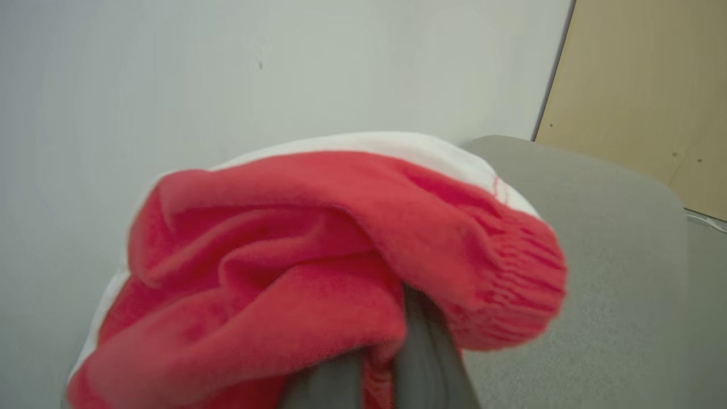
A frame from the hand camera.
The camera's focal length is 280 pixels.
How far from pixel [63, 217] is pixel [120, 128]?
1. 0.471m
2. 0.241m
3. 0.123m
3
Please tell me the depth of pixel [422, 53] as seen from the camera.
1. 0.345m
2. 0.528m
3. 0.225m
2
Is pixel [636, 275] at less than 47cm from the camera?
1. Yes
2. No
1
